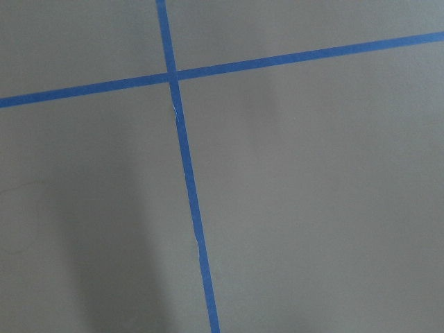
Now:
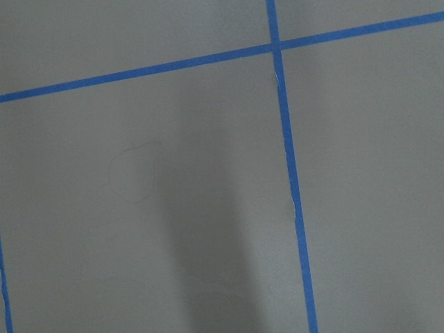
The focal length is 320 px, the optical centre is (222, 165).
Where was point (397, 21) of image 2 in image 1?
[291, 55]
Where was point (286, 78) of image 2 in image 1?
[185, 110]
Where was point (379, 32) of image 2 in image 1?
[276, 66]
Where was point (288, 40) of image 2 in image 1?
[186, 70]
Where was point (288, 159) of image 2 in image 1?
[189, 195]
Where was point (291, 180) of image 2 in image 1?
[193, 217]
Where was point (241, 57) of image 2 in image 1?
[135, 87]
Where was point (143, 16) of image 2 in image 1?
[17, 36]
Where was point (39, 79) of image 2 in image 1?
out of view
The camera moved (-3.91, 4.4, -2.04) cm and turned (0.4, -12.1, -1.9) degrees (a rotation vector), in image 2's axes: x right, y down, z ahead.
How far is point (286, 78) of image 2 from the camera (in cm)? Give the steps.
Match in image 1: (185, 110)
Lens distortion: small
Without the rotation = (185, 110) rotated by (-0.4, 12.1, 1.9) degrees = (255, 112)
Shift in y = 112 − 78 = 34 px
Pixels from centre = 112 − 165 = -53 px
Depth = (focal length × move down − pixels from centre × move ahead) ÷ shift = (320 × 4.4 − (-53) × (-2.04)) ÷ 34 = (1408 − 108.12) ÷ 34 = 1299.88 ÷ 34 = 38.2 cm
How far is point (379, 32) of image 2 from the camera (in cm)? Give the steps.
Match in image 1: (276, 66)
Lens distortion: small
Without the rotation = (276, 66) rotated by (-0.4, 12.1, 1.9) degrees = (353, 65)
Shift in y = 65 − 32 = 33 px
Pixels from centre = 65 − 165 = -100 px
Depth = (focal length × move down − pixels from centre × move ahead) ÷ shift = (320 × 4.4 − (-100) × (-2.04)) ÷ 33 = (1408 − 204) ÷ 33 = 1204 ÷ 33 = 36.5 cm
